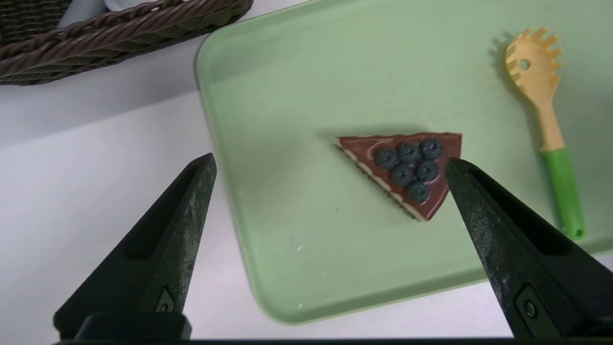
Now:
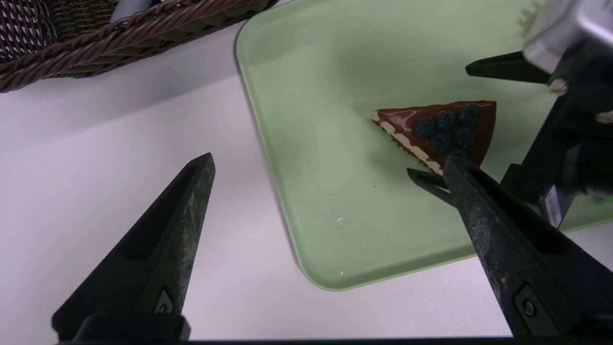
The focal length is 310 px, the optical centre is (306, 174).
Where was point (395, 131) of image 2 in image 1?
[358, 160]
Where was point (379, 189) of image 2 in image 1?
[341, 219]
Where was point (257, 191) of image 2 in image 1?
[214, 216]
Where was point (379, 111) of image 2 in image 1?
[341, 138]
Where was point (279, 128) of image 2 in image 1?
[239, 149]
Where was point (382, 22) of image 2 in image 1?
[350, 44]
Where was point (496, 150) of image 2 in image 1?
hidden
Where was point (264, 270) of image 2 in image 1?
[218, 300]
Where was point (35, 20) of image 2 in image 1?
out of view
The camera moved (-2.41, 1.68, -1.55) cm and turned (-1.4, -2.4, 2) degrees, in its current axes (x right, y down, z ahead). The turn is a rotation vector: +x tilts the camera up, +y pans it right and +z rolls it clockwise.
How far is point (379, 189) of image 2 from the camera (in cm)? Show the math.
Match in image 1: (341, 219)
Lens distortion: small
Corrected for the turn = (341, 219) rotated by (1.4, 2.4, -2) degrees = (356, 210)
Shift in x = 356 − 379 = -23 px
Pixels from centre = 356 − 306 = 50 px
Depth = (focal length × move right − pixels from centre × move ahead) / shift = (310 × (-2.41) − 50 × (-1.55)) / (-23) = (-747.1 − (-77.5)) / (-23) = -669.6 / (-23) = 29.1 cm
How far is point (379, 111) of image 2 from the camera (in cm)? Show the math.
Match in image 1: (341, 138)
Lens distortion: small
Corrected for the turn = (341, 138) rotated by (1.4, 2.4, -2) degrees = (353, 129)
Shift in x = 353 − 379 = -26 px
Pixels from centre = 353 − 306 = 47 px
Depth = (focal length × move right − pixels from centre × move ahead) / shift = (310 × (-2.41) − 47 × (-1.55)) / (-26) = (-747.1 − (-72.85)) / (-26) = -674.25 / (-26) = 25.9 cm
